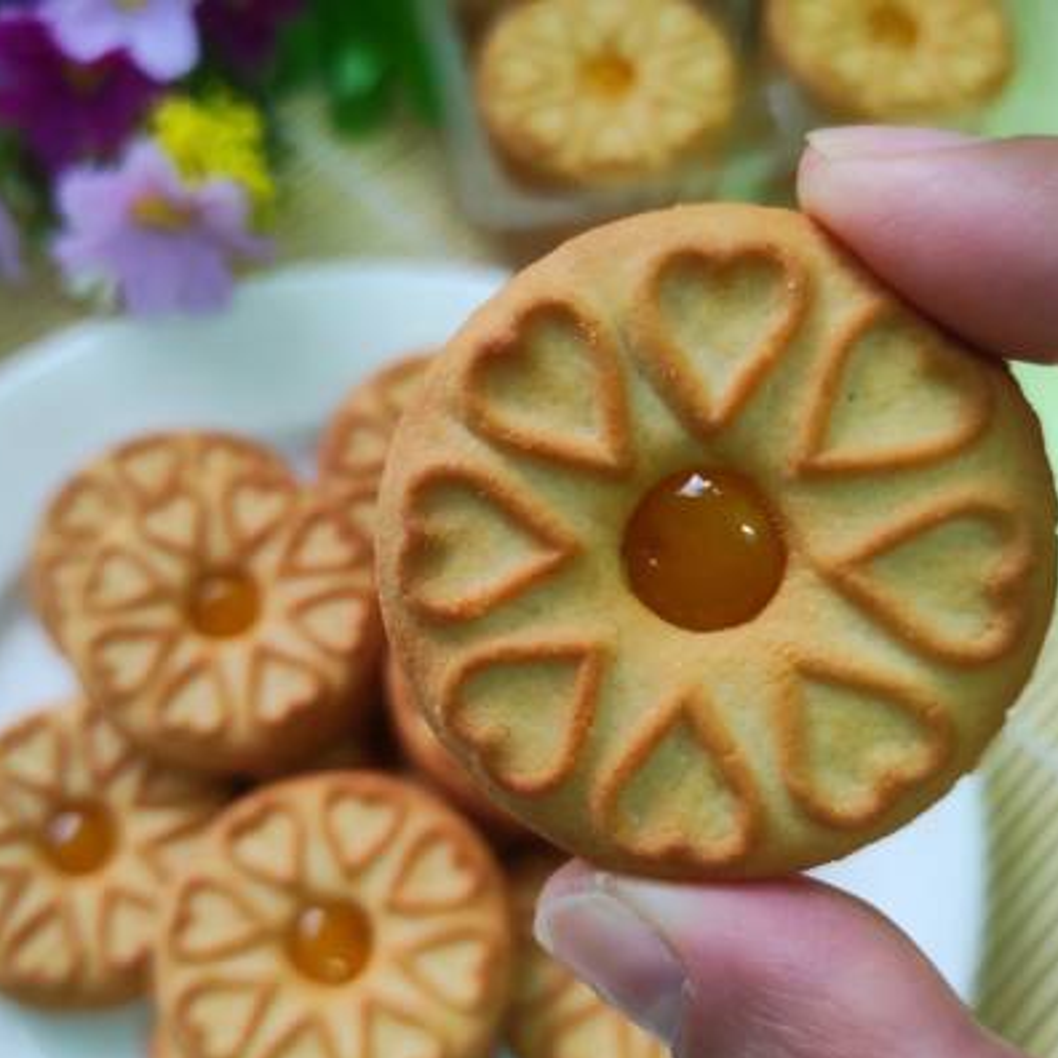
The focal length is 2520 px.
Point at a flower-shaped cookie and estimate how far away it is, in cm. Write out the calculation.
Location: (714, 549)
Opposite edges: (404, 420), (1024, 677)
Size in pixels = √((1024 − 404)² + (677 − 420)²) = 671 px
Real size ≈ 5.0 cm
Distance = focal length × real size / size in pixels = 2520 × 5.0 / 671 = 18.8 cm
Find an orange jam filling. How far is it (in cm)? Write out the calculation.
Location: (703, 549)
Opposite edges: (677, 474), (730, 626)
Size in pixels = √((730 − 677)² + (626 − 474)²) = 161 px
Real size ≈ 1.2 cm
Distance = focal length × real size / size in pixels = 2520 × 1.2 / 161 = 18.8 cm
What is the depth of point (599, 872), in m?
0.194
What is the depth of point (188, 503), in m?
0.275
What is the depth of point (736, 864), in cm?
18.7
